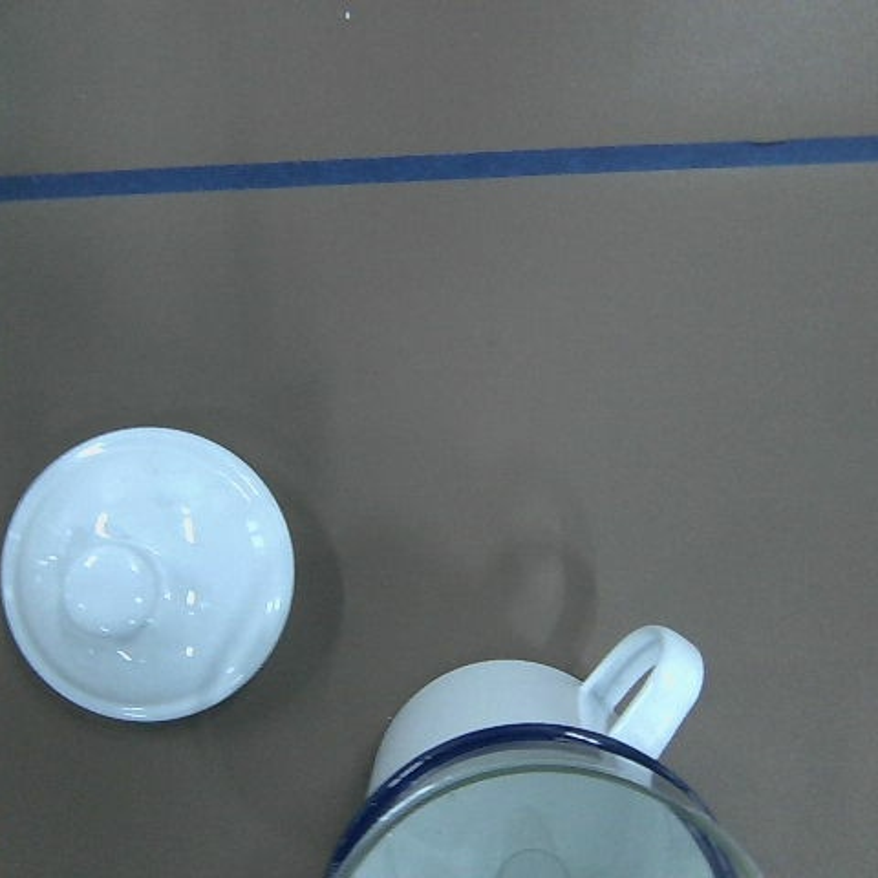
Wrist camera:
Input: Can I get the width of the round white knobbed lid at (149, 553)? A rough figure will do.
Output: roughly 10 cm
Input: If I'm looking through this camera, how far away is the round white knobbed lid at (149, 553)? A rough figure will do.
Output: roughly 30 cm
